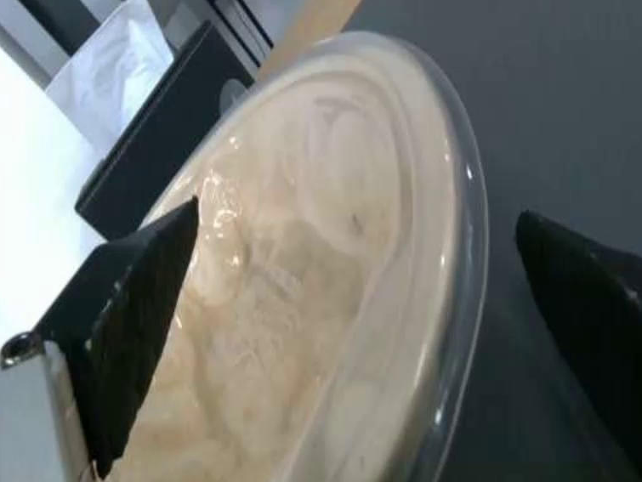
Prompt: What distance separates the spot at 376,203 from the camera in cm? Digits only.
Response: 14

Prompt: Depth estimate for the spot at 536,399, please. Report lengths in cm. Digits only.
Response: 12

Prompt: Straight-line distance, the spot at 230,21 to the spot at 513,316 in cm? Digits only.
Response: 259

Prompt: How far into the scene is the spot at 230,21, counting from the camera in cm? Digits only.
Response: 244

Prompt: From this vantage point, how far off is the spot at 479,430 in cm? Digits only.
Response: 13

